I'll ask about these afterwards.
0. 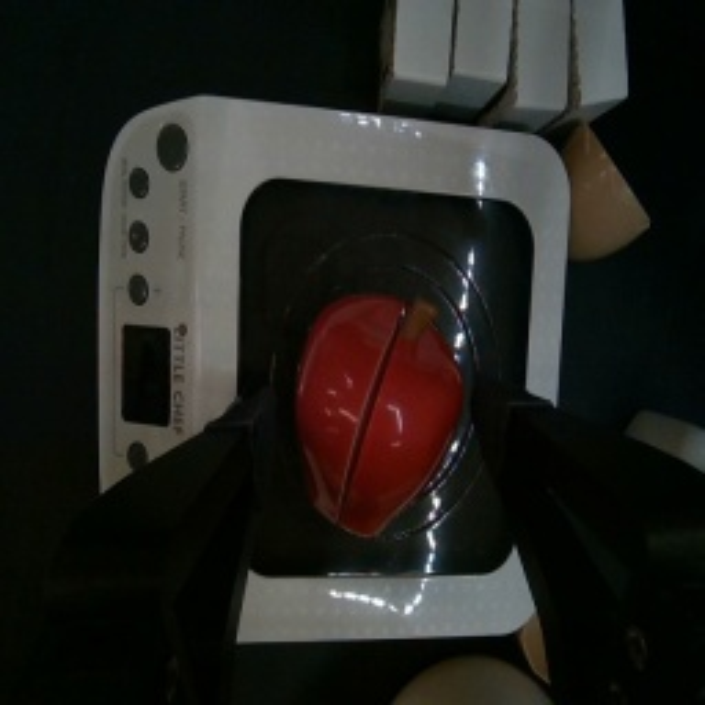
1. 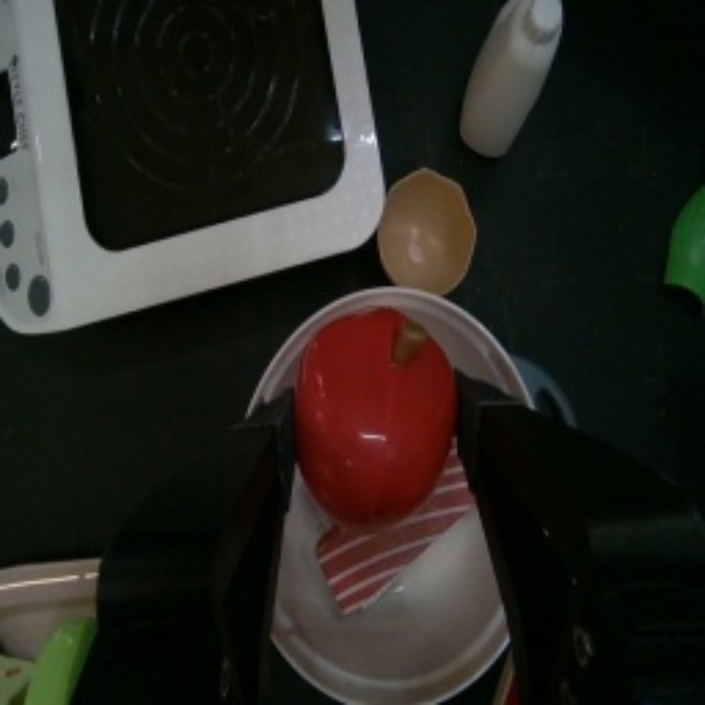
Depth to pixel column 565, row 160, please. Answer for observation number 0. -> 0.171 metres
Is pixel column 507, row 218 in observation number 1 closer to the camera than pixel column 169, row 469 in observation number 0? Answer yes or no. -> No
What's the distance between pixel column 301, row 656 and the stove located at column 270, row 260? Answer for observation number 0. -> 0.137 metres
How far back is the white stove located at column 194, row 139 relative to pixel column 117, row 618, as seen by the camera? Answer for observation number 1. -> 0.115 metres
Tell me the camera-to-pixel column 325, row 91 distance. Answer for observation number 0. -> 0.187 metres
